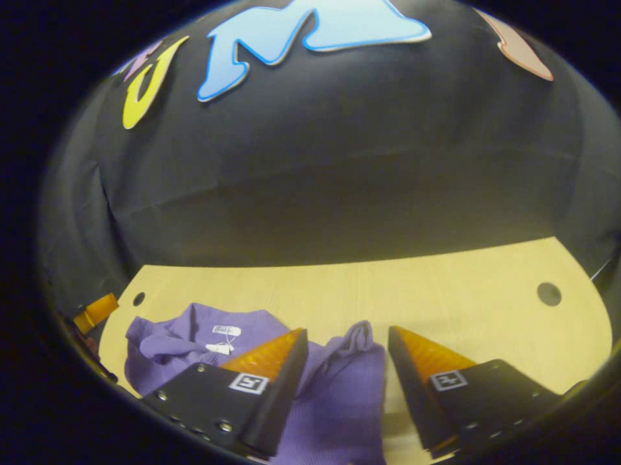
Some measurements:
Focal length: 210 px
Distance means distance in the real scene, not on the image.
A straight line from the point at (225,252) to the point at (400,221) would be 0.332 meters long.
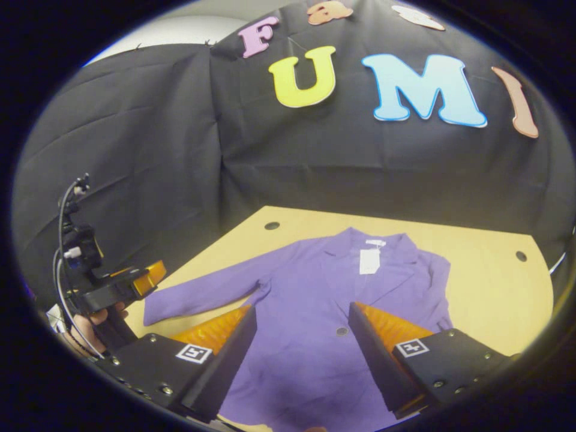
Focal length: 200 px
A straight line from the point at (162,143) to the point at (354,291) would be 0.997 meters long.
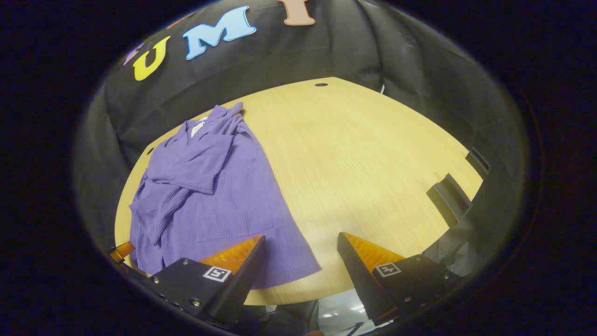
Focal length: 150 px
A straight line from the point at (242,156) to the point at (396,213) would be 0.254 meters long.
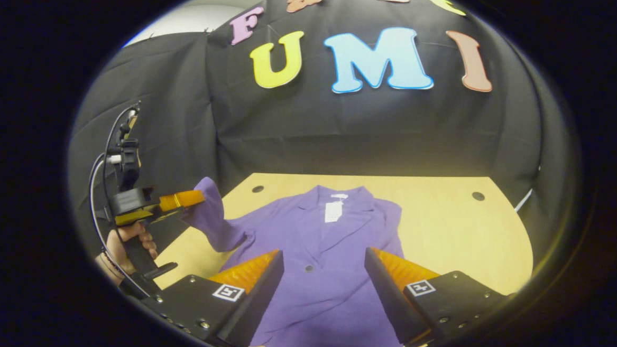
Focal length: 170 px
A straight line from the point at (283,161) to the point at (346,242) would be 0.530 meters long.
